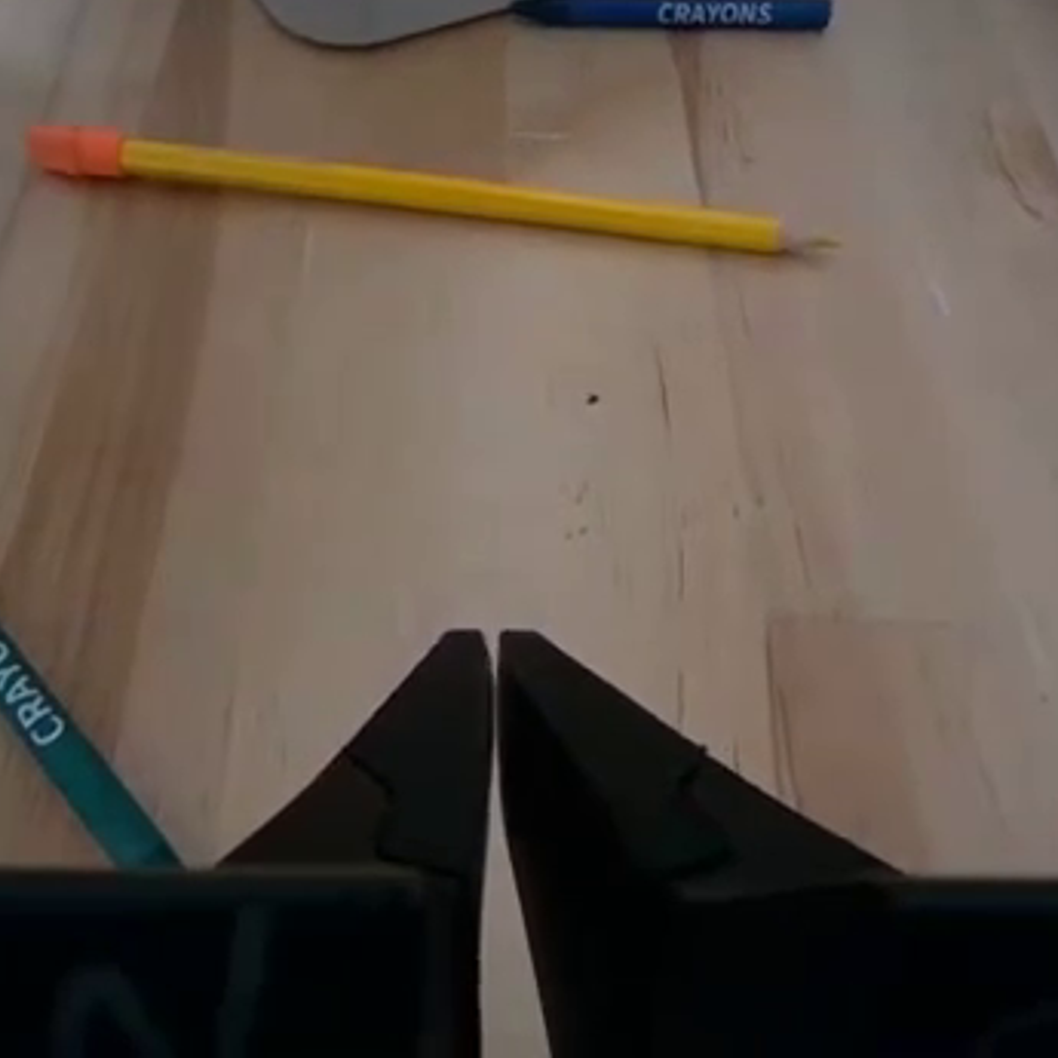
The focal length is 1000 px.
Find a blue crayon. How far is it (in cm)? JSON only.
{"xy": [676, 10], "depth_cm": 27.3}
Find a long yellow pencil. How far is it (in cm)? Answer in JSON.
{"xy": [427, 191], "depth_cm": 23.0}
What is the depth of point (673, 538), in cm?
18.8
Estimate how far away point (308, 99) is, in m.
0.257
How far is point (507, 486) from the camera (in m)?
0.193
